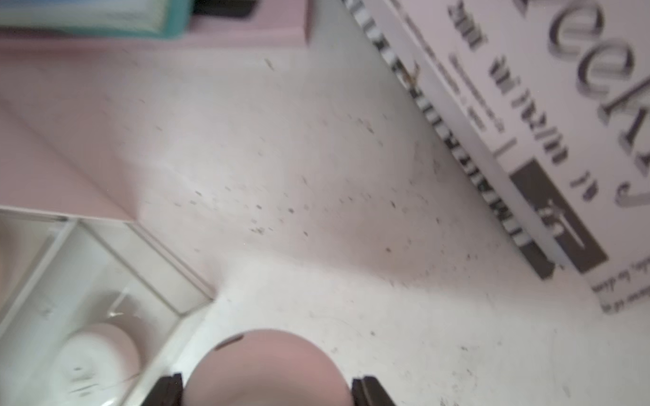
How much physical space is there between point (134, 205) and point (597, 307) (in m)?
0.256

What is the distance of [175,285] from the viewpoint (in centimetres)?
17.9

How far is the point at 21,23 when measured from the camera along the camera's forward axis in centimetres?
16.5

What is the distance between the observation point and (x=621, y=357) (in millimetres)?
176

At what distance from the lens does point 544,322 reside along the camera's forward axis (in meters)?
0.178

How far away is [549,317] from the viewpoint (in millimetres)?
178

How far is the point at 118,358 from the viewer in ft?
0.527

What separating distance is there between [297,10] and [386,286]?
0.492ft

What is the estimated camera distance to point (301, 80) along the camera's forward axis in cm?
19.3

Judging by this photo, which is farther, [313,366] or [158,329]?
[158,329]

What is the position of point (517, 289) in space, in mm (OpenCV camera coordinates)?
(96, 42, 180)

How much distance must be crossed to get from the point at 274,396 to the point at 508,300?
14.5 cm

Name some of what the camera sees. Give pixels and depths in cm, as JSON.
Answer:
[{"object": "newspaper", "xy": [571, 79], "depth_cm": 13.5}]

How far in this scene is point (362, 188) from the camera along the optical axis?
0.610 feet

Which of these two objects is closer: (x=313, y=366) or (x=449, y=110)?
(x=313, y=366)

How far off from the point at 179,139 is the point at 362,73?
0.383 ft

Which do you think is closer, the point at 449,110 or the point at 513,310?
the point at 449,110

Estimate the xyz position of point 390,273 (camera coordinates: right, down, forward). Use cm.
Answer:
(3.4, 3.6, 18.0)
